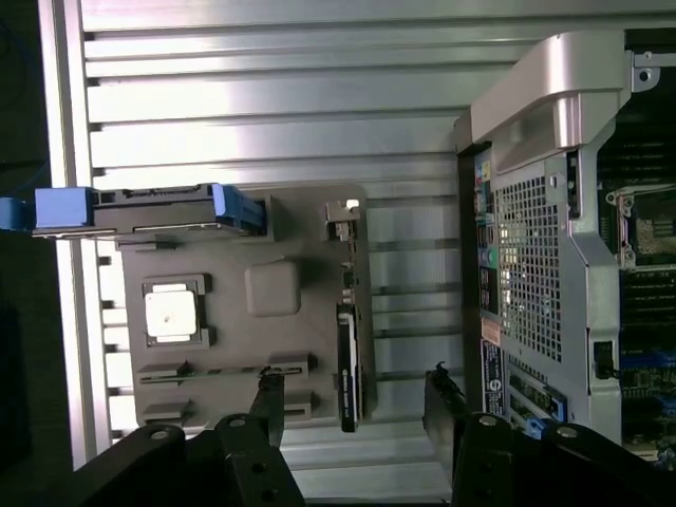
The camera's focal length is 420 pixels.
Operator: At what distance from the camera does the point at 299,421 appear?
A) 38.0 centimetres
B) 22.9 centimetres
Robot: A)
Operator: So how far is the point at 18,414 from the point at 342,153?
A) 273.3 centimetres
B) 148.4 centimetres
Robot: B)
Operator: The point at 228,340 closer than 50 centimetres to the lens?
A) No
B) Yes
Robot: B)
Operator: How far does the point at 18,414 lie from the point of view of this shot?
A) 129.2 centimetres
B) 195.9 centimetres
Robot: A)
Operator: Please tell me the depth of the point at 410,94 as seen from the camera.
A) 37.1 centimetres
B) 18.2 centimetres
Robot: A)
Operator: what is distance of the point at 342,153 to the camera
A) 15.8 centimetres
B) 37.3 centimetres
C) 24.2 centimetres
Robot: B)
